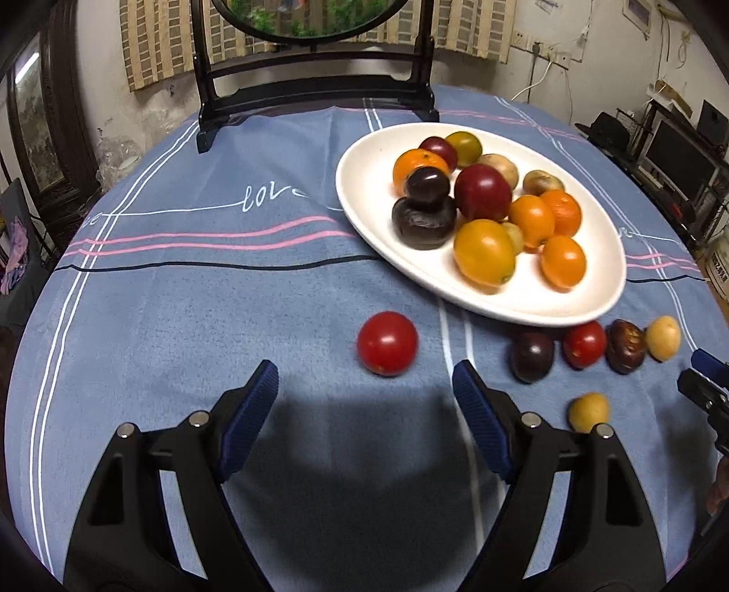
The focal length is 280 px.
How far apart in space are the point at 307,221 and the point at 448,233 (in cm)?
9.5

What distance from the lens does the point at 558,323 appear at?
120mm

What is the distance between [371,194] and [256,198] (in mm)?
95

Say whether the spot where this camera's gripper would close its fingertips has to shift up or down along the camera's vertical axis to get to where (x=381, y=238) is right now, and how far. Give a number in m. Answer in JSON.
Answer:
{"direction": "up", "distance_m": 0.067}

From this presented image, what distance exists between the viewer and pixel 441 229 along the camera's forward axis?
17.1 cm

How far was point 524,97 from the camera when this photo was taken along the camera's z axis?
2.728ft

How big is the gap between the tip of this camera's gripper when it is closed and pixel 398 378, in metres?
0.02

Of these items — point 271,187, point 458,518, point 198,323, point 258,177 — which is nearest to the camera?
point 458,518

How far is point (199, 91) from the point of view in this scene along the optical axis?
0.28 metres

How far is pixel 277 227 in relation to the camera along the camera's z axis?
0.639 ft

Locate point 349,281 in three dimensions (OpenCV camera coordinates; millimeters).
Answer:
(-9, -4, 168)

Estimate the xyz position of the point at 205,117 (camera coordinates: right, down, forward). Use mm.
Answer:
(-233, -251, 304)

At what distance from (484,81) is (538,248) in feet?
3.52

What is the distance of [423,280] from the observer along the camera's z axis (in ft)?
0.45

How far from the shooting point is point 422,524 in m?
0.09

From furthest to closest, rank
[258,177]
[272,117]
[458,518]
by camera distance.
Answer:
[272,117] → [258,177] → [458,518]

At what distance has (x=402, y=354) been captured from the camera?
126mm

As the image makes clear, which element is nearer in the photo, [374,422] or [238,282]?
[374,422]

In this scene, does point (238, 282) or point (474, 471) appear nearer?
point (474, 471)

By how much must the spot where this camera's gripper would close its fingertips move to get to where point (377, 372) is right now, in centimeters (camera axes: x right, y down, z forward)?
(0.7, 0.5, 0.0)

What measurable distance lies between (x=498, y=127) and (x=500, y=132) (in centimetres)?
2.4

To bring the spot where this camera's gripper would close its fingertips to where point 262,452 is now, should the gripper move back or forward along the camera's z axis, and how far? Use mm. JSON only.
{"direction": "back", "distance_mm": 20}

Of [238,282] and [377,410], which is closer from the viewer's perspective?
[377,410]

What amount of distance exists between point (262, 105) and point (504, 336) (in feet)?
1.44

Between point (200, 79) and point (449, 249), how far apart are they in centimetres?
41.5

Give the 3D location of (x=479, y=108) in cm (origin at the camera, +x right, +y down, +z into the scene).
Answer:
(21.5, -33.7, 41.1)

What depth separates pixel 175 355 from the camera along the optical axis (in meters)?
0.14
